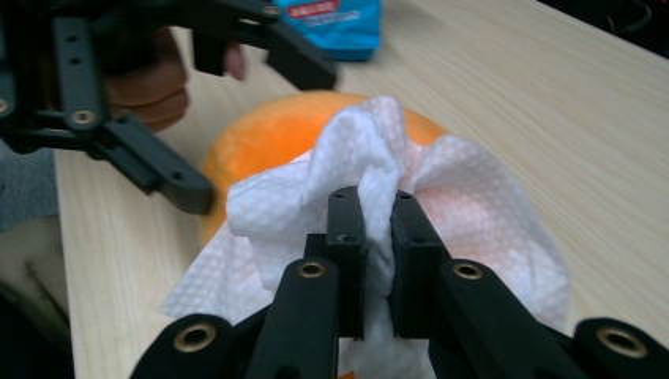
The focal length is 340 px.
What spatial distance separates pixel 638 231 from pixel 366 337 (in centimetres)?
24.8

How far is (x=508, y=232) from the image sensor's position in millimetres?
111

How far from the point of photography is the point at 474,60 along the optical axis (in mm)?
367

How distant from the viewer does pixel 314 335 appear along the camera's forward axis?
0.169 ft

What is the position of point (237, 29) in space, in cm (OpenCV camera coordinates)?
(-4.4, -7.2, 15.4)

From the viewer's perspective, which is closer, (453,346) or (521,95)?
(453,346)

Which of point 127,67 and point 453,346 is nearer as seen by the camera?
point 453,346

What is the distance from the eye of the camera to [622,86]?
0.347 meters

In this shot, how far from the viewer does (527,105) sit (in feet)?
1.047

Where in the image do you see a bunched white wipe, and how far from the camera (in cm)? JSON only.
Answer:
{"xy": [376, 209], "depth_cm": 9.2}

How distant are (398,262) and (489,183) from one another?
0.054 meters

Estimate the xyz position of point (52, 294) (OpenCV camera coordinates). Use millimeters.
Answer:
(-228, 85, 276)

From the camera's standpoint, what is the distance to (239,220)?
0.310ft

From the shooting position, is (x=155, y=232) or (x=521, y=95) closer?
(x=155, y=232)

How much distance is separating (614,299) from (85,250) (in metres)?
0.315

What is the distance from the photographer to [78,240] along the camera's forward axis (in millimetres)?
210

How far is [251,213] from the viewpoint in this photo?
9.4 centimetres

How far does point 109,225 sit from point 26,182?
1.185m
